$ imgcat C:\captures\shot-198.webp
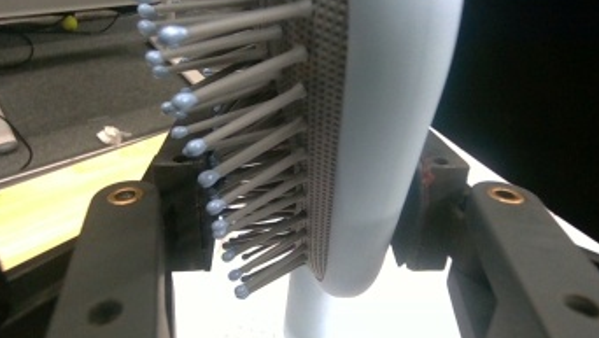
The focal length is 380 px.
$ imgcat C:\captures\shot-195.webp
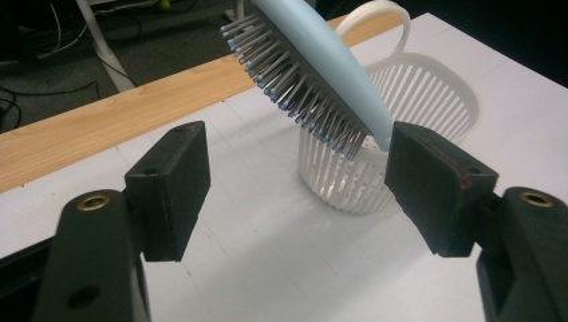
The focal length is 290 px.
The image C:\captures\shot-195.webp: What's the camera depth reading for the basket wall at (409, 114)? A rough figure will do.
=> 0.29m
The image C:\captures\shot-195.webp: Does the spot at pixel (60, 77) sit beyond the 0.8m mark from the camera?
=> Yep
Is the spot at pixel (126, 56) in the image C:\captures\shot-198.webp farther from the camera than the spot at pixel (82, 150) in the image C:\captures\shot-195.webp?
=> Yep
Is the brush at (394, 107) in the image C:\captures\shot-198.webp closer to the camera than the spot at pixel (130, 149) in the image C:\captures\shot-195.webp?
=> Yep
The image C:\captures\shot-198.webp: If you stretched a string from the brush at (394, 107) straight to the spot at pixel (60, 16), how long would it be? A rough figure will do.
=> 2.07m
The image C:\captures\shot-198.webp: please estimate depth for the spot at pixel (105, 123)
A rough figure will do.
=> 1.31m
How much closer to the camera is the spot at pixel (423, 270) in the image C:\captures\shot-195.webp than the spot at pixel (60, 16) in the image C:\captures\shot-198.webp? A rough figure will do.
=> 1.42m
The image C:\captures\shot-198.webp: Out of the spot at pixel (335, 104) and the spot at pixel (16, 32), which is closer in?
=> The spot at pixel (335, 104)
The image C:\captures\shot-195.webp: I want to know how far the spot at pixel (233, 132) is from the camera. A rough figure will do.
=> 0.31m
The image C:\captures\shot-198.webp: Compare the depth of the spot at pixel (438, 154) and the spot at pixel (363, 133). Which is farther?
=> The spot at pixel (438, 154)
